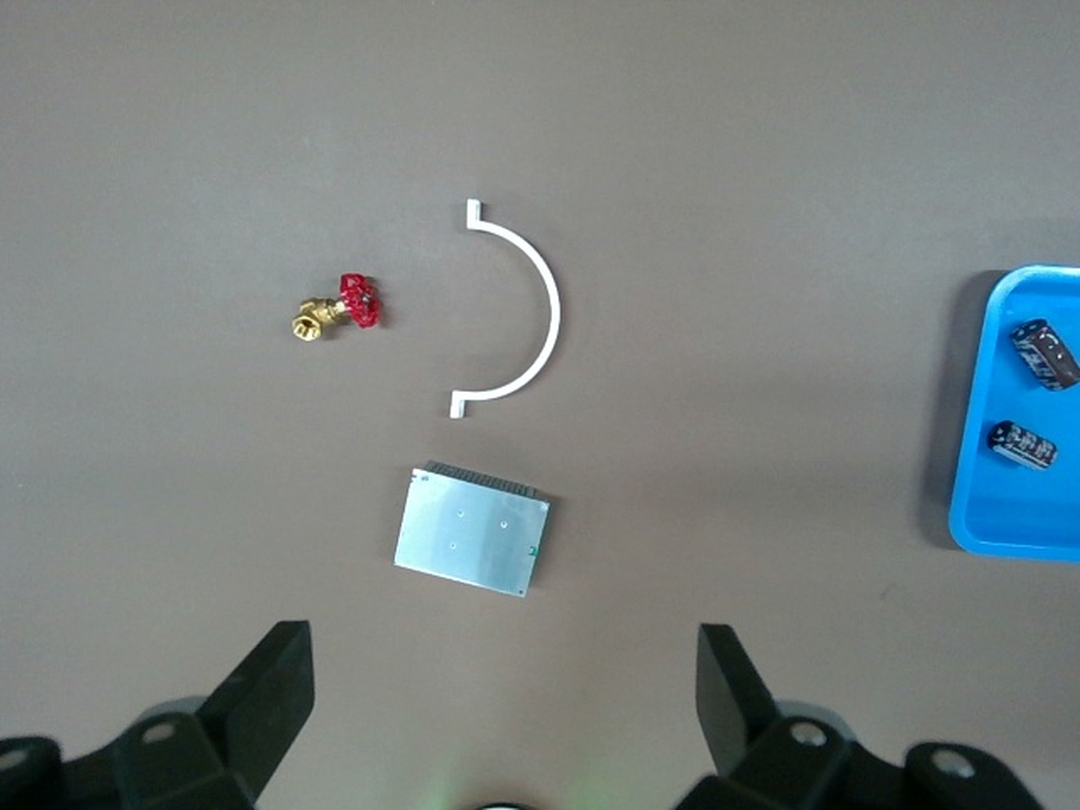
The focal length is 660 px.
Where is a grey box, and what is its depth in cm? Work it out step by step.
Position in the image: (469, 523)
Edge pixels: (406, 510), (538, 545)
Apparent size = √((538 − 406)² + (545 − 510)²) = 137 px
Real size ≈ 12.8 cm
Distance from the camera = focal length × real size ÷ apparent size = 660 × 12.8 ÷ 137 = 61.7 cm
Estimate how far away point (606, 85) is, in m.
0.574
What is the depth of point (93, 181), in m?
0.610
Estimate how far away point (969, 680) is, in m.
0.656
